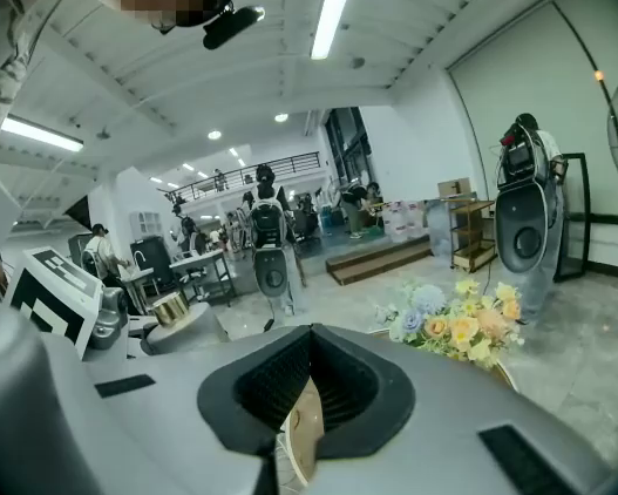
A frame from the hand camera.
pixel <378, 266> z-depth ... 215.0 centimetres
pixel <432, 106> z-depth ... 178.3 centimetres
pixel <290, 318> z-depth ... 168.5 centimetres
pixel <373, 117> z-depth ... 311.9 centimetres
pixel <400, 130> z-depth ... 259.7 centimetres
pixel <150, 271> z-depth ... 214.7 centimetres
